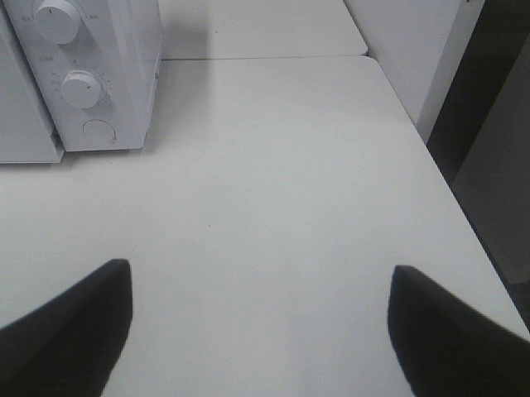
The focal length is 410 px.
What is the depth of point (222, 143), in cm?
54.3
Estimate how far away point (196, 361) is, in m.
0.345
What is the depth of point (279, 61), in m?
0.692
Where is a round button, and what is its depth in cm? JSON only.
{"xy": [81, 90], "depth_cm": 43.0}
